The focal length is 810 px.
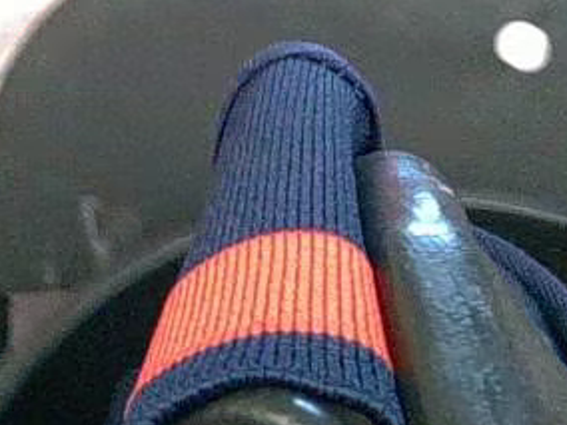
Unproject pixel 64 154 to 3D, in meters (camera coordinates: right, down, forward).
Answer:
(-0.115, -0.031, 0.421)

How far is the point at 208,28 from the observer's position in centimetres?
40.1

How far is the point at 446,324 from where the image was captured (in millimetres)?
64

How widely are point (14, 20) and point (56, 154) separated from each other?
14.47 inches

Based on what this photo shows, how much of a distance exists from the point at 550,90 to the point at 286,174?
1.111 ft

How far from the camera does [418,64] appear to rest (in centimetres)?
39.1

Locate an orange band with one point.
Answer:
(270,264)

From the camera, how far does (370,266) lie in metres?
0.070

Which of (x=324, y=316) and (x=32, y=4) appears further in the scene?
(x=32, y=4)

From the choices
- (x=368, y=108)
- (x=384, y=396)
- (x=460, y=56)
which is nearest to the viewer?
(x=384, y=396)

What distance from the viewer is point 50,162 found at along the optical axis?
1.386ft

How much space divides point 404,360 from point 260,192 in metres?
0.020

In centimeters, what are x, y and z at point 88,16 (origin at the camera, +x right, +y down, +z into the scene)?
(-10.0, -10.1, 40.4)

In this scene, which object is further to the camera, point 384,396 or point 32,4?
point 32,4

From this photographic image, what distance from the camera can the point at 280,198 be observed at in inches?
2.82

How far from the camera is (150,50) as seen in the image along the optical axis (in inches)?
15.92

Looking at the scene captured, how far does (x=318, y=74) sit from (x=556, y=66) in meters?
0.318

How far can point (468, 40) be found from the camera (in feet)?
1.273
